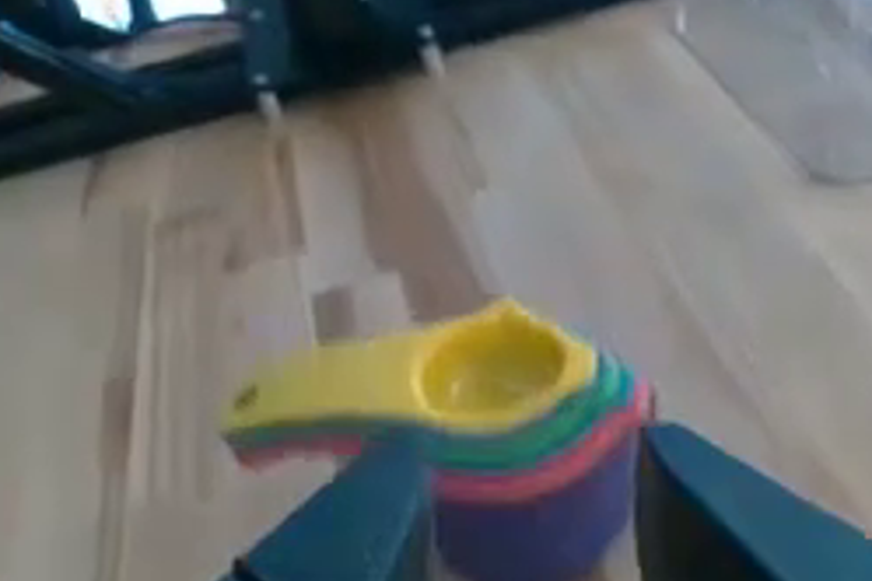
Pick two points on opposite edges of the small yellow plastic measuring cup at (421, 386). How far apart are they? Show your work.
True span ≈ 12.6 cm
Edge pixels: (230, 435), (586, 344)
Span in the image = √((586 - 230)² + (435 - 344)²) = 367 px
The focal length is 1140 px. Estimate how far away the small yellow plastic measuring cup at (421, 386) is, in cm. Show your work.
Depth = focal length · true span / span in the image = 1140 · 12.6 / 367 = 39.1 cm
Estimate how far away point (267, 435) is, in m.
0.389
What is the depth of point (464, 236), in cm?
56.7
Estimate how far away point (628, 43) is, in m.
0.694
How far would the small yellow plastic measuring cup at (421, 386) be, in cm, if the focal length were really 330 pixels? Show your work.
Depth = focal length · true span / span in the image = 330 · 12.6 / 367 = 11.3 cm
